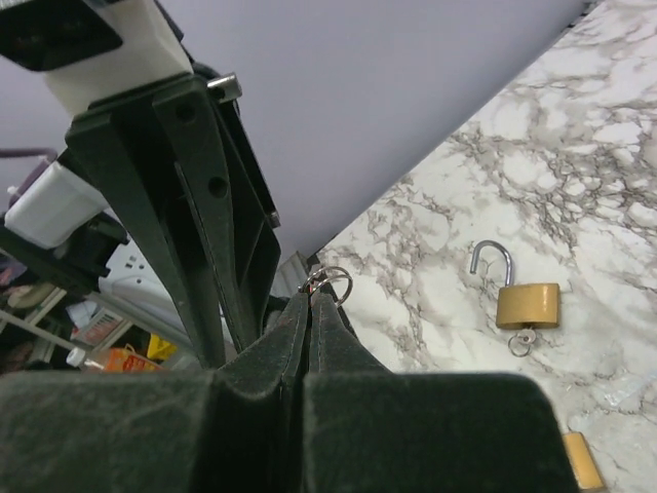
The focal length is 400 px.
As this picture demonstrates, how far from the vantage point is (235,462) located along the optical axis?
0.045 meters

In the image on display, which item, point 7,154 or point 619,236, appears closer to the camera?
point 619,236

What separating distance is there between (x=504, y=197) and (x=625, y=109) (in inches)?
7.63

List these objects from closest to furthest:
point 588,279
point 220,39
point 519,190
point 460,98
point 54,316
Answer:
1. point 588,279
2. point 519,190
3. point 220,39
4. point 460,98
5. point 54,316

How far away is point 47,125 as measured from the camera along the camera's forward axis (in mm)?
601

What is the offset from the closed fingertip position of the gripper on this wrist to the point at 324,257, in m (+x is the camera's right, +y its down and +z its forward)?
(-0.006, -0.003, 0.640)

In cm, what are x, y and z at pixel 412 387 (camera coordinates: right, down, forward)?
(0.7, 1.1, 3.3)

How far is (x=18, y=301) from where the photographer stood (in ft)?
7.044

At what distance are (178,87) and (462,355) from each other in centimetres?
43.5

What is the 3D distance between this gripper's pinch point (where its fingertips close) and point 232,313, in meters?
0.045

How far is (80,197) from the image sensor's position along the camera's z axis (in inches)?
13.95

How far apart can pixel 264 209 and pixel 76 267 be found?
351mm

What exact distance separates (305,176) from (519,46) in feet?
1.596

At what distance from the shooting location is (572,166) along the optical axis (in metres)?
0.545

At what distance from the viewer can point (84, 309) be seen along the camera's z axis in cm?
229.4

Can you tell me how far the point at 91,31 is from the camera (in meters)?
0.153

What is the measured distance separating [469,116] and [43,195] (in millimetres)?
737

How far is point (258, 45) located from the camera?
64.1 centimetres

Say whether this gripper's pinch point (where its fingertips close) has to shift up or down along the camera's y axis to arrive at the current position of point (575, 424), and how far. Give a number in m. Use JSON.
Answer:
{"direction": "down", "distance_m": 0.145}

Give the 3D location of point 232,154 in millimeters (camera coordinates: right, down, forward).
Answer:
(-46, -44, 187)

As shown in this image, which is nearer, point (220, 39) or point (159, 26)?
point (159, 26)

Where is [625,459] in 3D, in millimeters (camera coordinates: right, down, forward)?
(248, 178, 336)

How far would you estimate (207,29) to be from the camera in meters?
0.609

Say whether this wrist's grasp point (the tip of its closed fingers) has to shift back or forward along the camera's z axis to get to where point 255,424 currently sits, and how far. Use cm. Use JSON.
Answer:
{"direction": "back", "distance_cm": 10.1}

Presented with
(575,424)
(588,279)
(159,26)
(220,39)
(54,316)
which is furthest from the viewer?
(54,316)

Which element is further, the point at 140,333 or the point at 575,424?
the point at 140,333

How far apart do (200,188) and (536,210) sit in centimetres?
49.9
